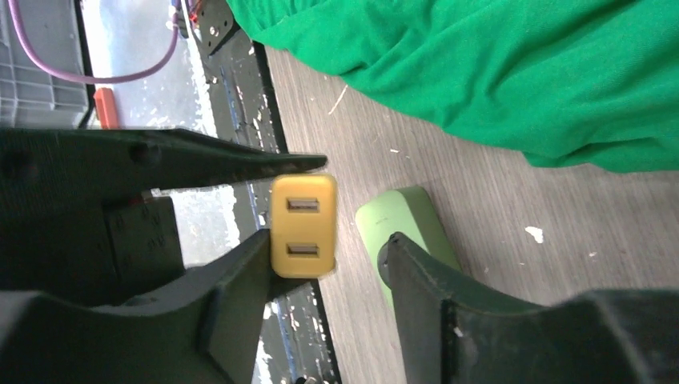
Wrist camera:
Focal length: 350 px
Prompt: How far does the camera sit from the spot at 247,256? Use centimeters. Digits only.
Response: 11.1

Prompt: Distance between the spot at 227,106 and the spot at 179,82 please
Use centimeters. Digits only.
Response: 13.3

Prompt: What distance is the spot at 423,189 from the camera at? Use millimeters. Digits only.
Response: 236

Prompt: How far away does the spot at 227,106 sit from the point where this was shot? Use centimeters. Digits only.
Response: 39.9

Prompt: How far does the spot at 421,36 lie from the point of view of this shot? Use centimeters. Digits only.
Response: 20.8

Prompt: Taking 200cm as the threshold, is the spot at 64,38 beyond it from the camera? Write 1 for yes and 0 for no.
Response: 0

